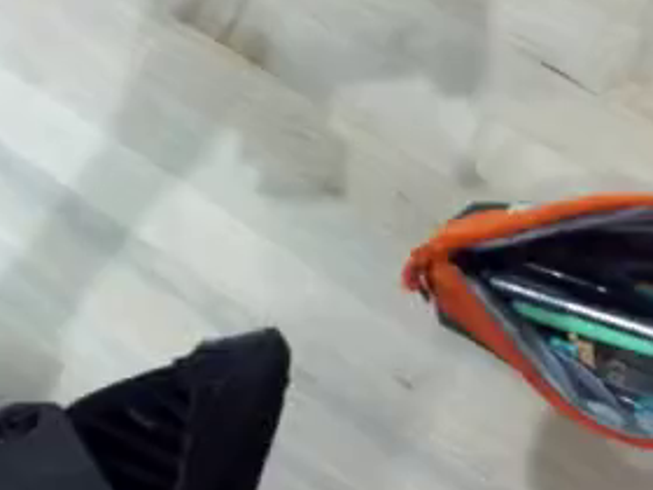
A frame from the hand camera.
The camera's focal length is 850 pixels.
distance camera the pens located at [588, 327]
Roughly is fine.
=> about 444 mm
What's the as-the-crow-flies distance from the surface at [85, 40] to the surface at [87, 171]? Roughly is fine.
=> about 94 mm
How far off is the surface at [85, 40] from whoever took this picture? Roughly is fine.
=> about 639 mm
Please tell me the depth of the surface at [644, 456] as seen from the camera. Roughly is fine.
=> about 457 mm
